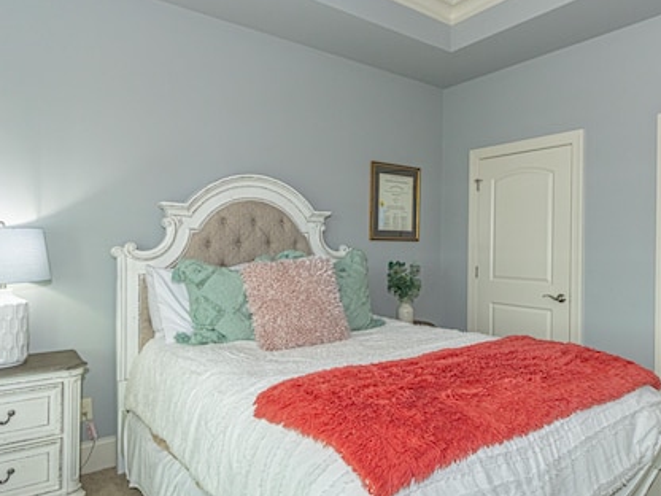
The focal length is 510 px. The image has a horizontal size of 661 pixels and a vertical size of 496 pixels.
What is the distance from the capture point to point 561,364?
5.83ft

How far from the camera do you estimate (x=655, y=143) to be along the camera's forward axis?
291 centimetres

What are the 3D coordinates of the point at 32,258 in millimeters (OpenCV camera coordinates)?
(-1268, 46, 2230)

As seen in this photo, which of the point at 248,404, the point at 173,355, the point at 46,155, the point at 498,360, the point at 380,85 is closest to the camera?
the point at 248,404

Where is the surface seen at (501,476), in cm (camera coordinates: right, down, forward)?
(42, 56, 121)

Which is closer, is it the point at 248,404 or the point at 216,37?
the point at 248,404

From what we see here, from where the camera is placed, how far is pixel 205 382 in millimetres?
1817

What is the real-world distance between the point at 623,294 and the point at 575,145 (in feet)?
3.36

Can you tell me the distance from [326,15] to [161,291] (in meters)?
1.81

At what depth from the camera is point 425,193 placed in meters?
4.15

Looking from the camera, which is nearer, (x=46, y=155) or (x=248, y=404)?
(x=248, y=404)

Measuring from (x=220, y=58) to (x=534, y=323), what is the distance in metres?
2.76

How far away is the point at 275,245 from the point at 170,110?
98 cm

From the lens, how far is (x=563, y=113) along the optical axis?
339 centimetres

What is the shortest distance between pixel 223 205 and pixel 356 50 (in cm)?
144

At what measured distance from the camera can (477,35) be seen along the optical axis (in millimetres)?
3281

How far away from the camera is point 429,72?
3.87 m

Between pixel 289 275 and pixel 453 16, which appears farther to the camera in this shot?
pixel 453 16

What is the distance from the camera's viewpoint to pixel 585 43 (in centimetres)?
325

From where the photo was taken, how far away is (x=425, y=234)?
415 centimetres

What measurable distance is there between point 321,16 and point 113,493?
2756 mm

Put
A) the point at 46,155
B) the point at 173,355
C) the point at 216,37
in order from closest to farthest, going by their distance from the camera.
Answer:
1. the point at 173,355
2. the point at 46,155
3. the point at 216,37

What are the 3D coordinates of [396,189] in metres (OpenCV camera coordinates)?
(0.52, -0.45, 3.95)
